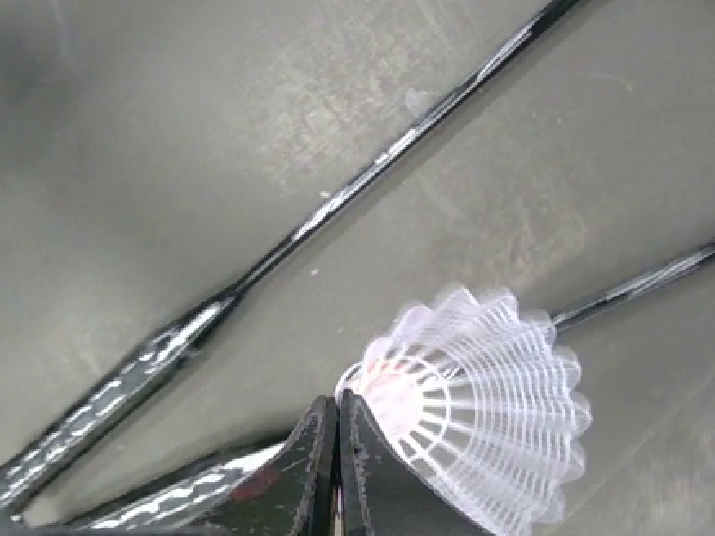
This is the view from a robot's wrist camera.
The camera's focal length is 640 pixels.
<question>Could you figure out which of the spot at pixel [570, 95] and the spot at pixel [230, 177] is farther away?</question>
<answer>the spot at pixel [230, 177]</answer>
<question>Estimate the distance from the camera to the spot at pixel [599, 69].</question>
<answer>9.3 inches</answer>
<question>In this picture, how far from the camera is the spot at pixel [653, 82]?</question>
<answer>9.1 inches</answer>
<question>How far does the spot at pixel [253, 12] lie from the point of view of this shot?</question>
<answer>11.6 inches</answer>
